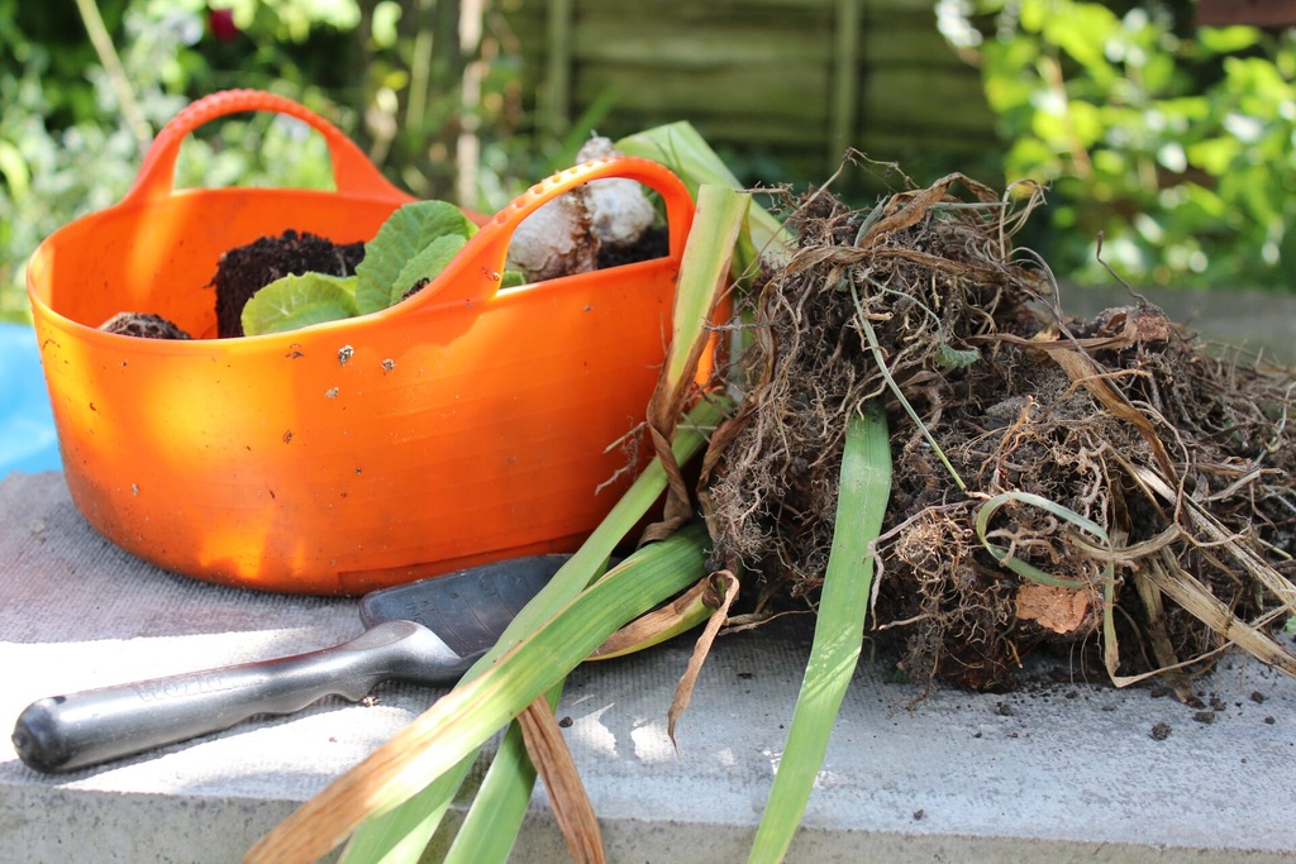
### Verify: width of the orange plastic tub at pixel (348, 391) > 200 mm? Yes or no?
Yes.

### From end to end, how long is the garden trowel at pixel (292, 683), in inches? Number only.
11.0

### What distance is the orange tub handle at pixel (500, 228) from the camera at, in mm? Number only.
897

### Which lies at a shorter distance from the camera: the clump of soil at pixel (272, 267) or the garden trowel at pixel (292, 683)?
garden trowel

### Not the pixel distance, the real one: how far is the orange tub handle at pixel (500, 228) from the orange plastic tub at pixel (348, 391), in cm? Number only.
11.7

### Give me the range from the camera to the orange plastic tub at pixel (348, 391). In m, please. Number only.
0.918

